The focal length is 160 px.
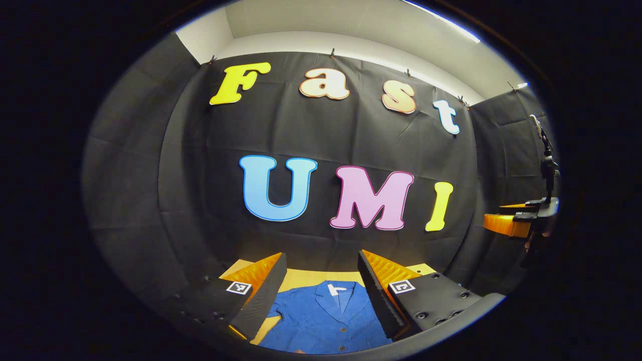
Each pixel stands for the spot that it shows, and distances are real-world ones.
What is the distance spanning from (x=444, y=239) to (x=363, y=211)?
62.2cm

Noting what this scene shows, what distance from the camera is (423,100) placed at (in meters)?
0.672

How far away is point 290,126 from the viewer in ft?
2.158

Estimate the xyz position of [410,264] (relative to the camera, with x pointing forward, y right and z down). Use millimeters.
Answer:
(714, 516, 525)

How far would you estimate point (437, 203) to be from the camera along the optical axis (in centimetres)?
70.1

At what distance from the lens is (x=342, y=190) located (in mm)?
677

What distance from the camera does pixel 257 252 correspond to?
0.705 meters

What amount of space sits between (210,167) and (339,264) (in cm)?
84.9

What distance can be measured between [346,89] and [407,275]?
2.728 ft

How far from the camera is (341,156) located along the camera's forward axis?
673 millimetres

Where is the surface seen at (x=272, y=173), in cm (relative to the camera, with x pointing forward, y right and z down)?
(66.3, -20.8, -5.5)

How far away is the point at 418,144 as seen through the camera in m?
0.685

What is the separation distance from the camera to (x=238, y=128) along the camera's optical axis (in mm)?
648

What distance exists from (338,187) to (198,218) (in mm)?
751
